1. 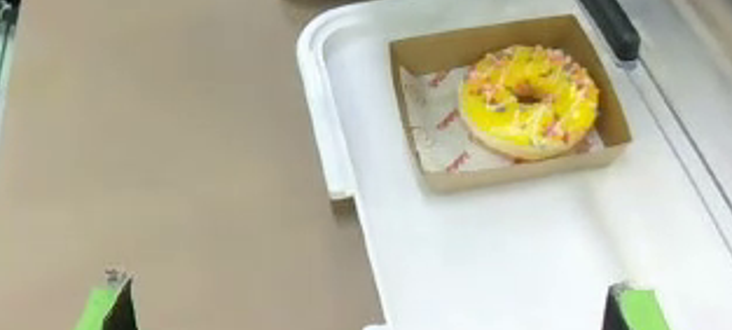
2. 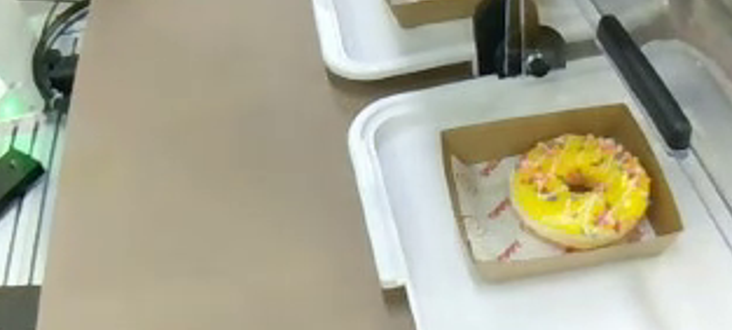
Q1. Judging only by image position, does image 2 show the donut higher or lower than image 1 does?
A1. lower

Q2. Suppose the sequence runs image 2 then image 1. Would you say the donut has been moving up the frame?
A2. yes

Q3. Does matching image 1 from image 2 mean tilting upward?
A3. no

